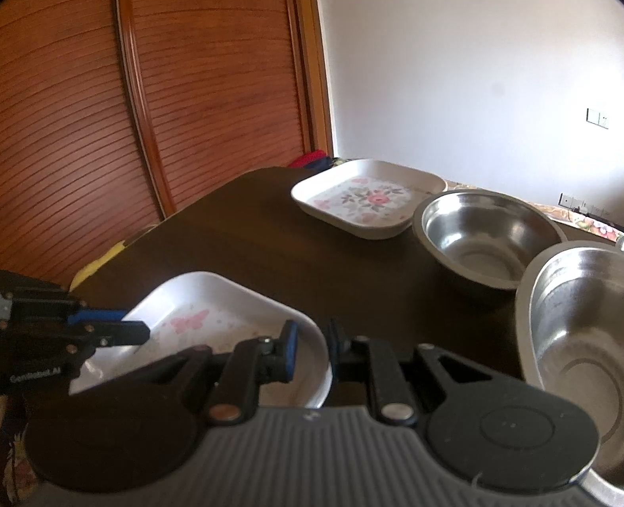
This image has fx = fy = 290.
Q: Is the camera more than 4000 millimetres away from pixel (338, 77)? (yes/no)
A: No.
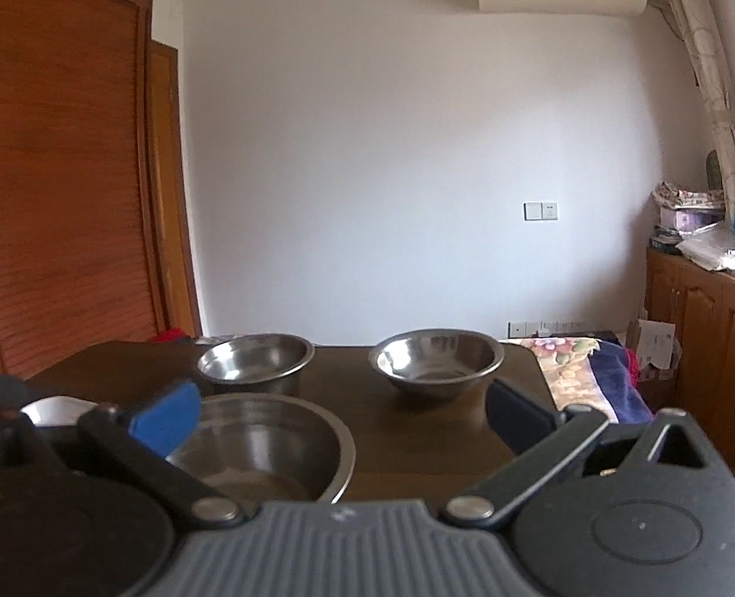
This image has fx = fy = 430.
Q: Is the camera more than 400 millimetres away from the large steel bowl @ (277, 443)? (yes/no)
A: No.
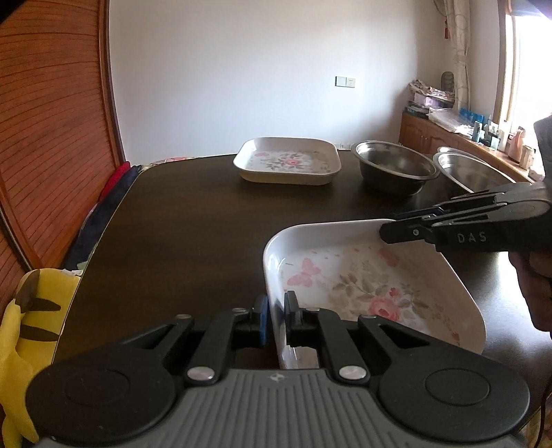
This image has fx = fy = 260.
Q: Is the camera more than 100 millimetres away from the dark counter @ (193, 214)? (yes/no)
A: Yes.
